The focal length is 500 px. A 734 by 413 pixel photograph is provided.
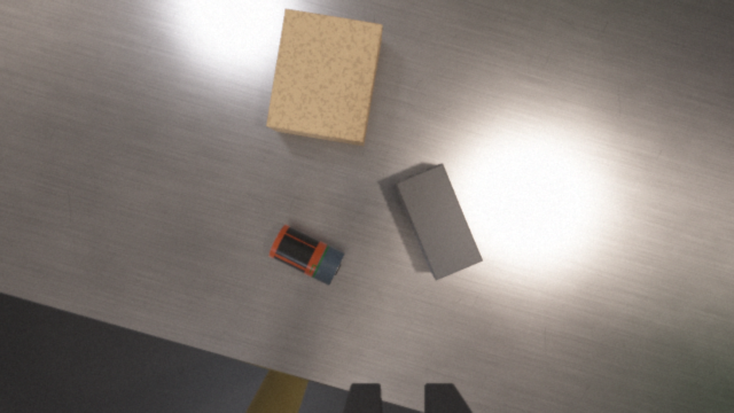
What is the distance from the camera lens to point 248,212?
1.541 feet

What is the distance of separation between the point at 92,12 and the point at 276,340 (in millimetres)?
352

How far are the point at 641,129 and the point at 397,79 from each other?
0.757 ft

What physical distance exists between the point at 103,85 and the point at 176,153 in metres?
0.092

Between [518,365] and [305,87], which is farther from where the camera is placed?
[518,365]

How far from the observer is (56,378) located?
1377 mm

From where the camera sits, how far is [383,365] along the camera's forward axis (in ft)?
1.559

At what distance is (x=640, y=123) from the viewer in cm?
46.1

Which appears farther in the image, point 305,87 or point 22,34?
point 22,34

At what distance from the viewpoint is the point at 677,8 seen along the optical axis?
0.455 m

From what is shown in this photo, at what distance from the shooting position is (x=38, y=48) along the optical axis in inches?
18.29

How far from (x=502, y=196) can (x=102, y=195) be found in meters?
0.377

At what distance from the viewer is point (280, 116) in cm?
41.9

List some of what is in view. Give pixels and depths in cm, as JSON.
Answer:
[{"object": "box", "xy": [325, 77], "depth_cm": 41.7}, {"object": "battery", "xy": [306, 255], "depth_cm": 43.8}, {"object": "block", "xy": [438, 221], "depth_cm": 42.8}]

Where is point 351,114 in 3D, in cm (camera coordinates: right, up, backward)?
(-1.3, 7.8, -41.8)

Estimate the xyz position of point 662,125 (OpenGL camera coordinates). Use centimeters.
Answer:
(27.3, 7.5, -46.1)

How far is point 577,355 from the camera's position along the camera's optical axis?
0.472 metres
